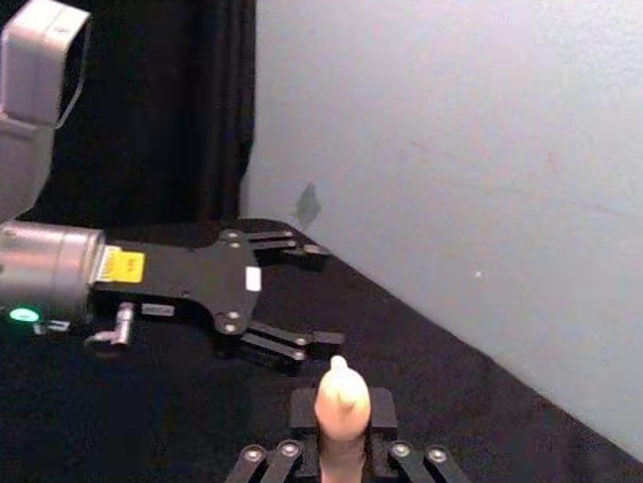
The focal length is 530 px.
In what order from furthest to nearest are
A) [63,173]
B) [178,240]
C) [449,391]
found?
[63,173], [178,240], [449,391]

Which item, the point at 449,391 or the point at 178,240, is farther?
the point at 178,240

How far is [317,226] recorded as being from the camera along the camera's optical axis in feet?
2.58

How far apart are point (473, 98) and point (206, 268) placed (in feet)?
1.10

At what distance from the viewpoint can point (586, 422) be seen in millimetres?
455

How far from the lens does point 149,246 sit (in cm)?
32.7

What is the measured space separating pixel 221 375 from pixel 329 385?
333 mm

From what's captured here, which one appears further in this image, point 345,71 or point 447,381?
point 345,71

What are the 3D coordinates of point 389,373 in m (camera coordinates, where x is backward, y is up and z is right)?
(-0.487, -0.122, 0.063)

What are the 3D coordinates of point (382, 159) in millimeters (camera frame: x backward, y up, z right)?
(-648, 100, 75)

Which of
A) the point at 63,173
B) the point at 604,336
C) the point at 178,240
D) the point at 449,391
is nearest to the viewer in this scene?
the point at 604,336

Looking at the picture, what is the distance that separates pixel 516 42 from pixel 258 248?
1.016ft

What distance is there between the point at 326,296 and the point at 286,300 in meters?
0.05

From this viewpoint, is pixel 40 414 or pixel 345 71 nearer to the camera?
pixel 40 414

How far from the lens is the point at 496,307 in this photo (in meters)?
0.53

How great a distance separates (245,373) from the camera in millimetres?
461

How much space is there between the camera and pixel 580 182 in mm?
438

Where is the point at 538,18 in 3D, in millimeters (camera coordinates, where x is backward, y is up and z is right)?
(-454, 194, 188)

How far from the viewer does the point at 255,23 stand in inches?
34.29

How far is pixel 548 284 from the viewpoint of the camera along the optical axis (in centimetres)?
47.4

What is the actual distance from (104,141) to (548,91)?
663 millimetres

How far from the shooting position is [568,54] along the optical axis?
0.43m

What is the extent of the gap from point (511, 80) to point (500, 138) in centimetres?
5.3
